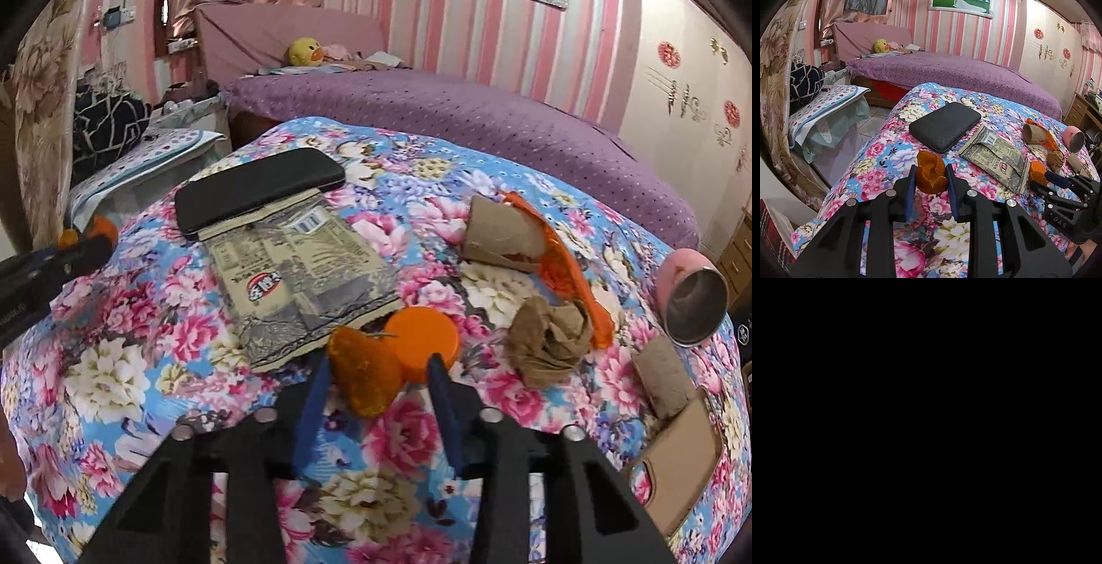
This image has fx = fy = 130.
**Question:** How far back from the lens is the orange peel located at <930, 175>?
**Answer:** About 105mm

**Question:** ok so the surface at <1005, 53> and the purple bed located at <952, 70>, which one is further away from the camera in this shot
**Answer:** The surface at <1005, 53>

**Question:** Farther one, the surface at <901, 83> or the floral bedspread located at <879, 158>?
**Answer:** The surface at <901, 83>

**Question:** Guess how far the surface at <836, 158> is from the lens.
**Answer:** About 497mm

